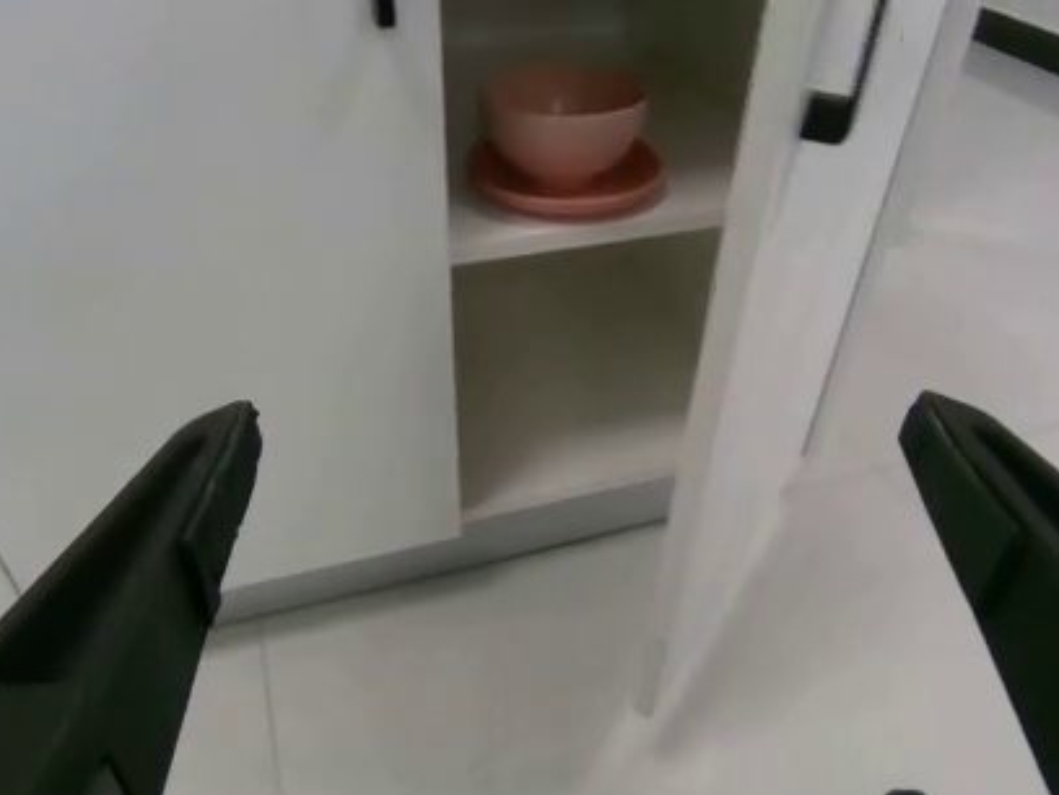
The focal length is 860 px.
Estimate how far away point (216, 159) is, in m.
0.520
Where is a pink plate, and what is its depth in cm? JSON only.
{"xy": [624, 190], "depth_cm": 68.8}
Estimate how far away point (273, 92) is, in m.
0.505
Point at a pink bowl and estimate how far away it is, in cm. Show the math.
Position in the image: (556, 131)
Endpoints: (489, 128), (639, 128)
Span in the image = 639 - 489 = 150 px
Physical span ≈ 11.9 cm
Distance = focal length * physical span / span in the image = 860 * 11.9 / 150 = 68.2 cm
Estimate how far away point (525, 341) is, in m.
0.956
